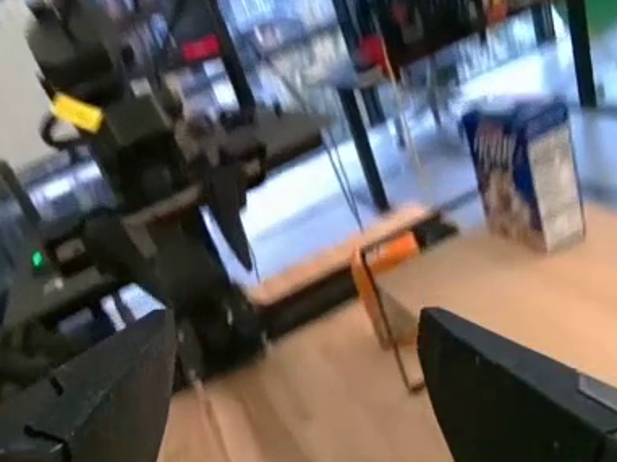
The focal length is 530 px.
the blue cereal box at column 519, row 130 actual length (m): 0.124
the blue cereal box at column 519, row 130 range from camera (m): 0.393
